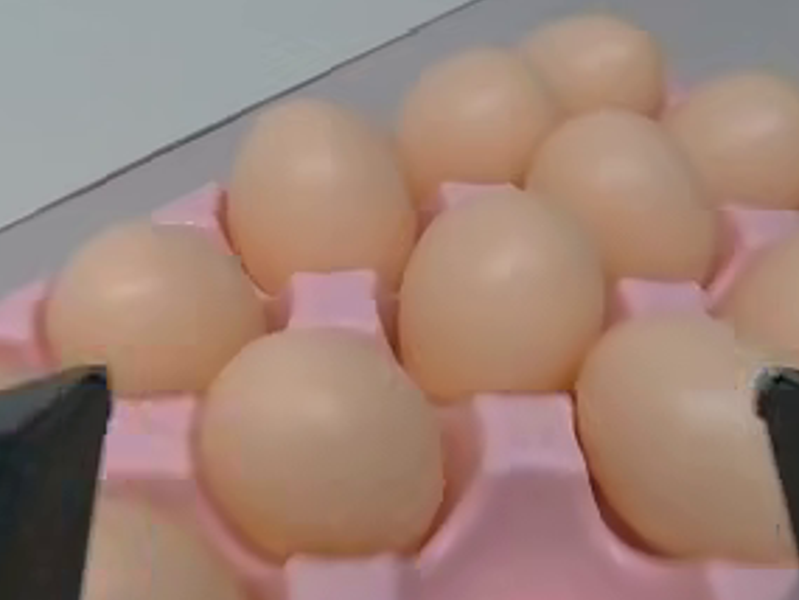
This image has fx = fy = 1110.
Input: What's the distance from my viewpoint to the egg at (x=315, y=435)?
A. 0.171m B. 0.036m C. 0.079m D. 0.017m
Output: A
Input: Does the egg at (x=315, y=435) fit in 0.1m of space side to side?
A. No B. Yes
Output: B
